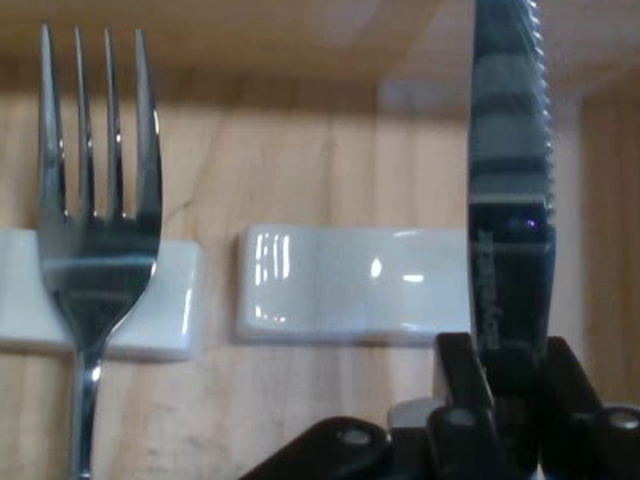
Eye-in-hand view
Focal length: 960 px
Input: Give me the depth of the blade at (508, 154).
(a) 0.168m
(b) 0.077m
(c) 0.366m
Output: (a)
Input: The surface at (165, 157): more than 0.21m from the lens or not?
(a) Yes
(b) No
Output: (a)
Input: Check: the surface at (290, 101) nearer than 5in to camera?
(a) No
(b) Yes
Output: (a)
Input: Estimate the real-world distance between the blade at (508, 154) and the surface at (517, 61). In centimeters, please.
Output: 1.6cm.
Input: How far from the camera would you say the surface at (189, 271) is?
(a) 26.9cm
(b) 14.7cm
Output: (a)
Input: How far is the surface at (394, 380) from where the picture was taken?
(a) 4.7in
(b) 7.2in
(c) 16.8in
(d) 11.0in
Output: (d)
